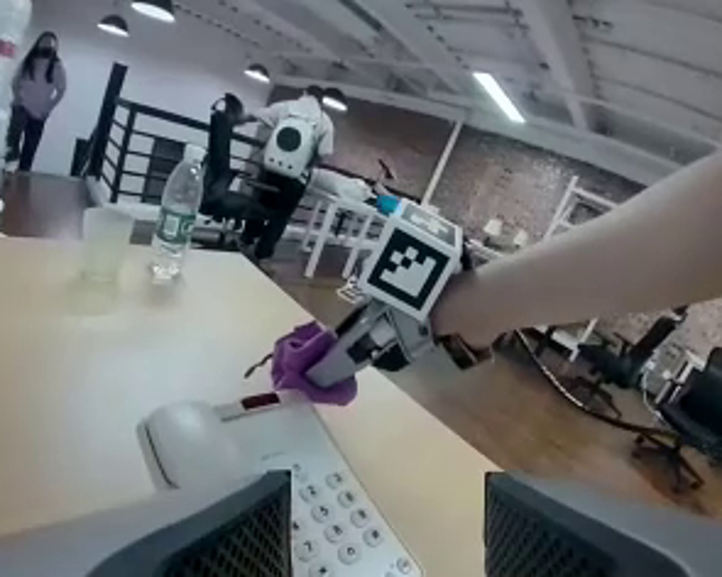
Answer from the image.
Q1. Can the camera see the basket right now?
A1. nope

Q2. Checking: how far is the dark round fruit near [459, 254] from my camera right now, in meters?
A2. not found

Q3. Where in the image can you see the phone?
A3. [321, 543]

